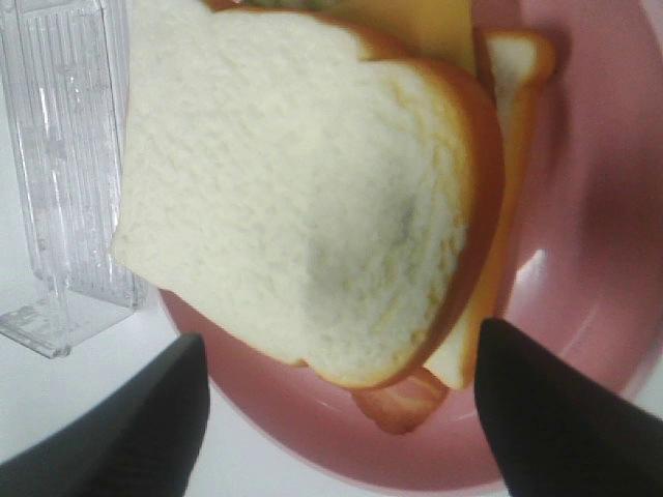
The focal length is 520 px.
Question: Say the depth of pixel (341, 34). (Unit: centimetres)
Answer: 13.0 centimetres

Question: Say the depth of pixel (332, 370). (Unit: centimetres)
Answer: 15.1 centimetres

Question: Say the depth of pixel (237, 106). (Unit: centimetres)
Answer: 15.0 centimetres

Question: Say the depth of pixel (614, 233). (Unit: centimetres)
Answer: 13.8 centimetres

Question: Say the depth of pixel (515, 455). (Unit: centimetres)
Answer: 9.8 centimetres

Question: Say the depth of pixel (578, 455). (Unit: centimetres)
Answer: 7.5 centimetres

